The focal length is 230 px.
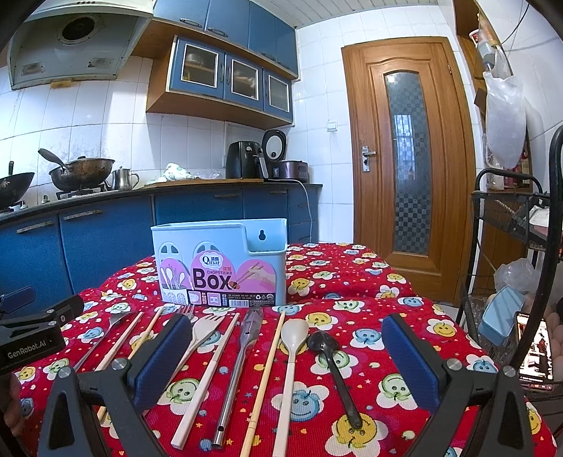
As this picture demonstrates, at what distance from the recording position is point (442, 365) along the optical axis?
0.182ft

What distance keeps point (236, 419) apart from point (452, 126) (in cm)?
167.7

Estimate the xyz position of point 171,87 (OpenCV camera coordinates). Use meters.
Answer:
(-0.568, -0.748, 0.937)

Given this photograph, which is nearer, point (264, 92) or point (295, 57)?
point (264, 92)

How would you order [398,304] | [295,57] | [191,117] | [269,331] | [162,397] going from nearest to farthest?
[162,397], [269,331], [398,304], [191,117], [295,57]

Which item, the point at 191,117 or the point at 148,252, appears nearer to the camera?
the point at 148,252

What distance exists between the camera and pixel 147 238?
762mm

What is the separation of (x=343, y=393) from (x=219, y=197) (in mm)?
993

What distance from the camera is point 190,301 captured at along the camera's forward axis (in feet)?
0.953

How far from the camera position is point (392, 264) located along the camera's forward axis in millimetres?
1446

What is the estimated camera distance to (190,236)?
280 millimetres

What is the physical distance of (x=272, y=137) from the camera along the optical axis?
1.720 metres

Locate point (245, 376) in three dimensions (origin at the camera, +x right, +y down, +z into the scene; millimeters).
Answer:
(-29, 117, 154)

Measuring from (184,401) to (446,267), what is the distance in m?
1.600

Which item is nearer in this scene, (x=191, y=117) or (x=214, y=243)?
(x=214, y=243)

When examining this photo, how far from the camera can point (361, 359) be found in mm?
164

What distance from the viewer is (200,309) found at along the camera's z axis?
0.897 feet

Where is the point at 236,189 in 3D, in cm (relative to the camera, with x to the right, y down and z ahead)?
(-21.9, -18.9, 110.1)

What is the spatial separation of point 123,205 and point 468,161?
1.790m

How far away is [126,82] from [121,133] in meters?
0.356

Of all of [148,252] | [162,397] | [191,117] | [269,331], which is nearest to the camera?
[162,397]

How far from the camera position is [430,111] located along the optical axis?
1.139m

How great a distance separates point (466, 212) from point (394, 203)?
506 mm
